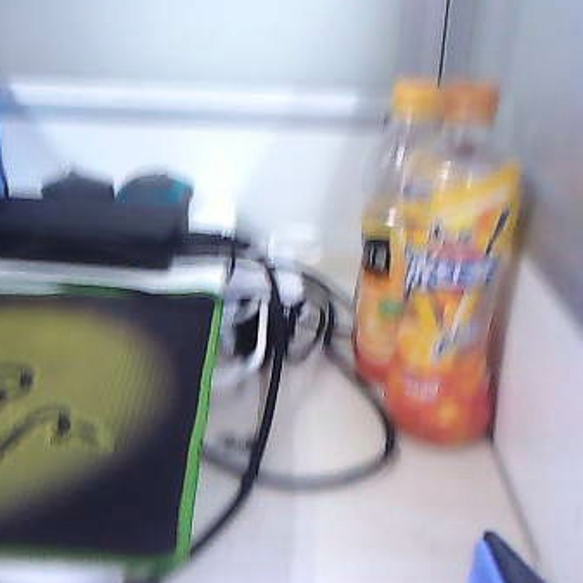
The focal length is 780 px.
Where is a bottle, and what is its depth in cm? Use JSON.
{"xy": [461, 229], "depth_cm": 43.4}
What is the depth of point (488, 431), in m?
0.499
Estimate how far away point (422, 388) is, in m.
0.481
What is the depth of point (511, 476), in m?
0.453
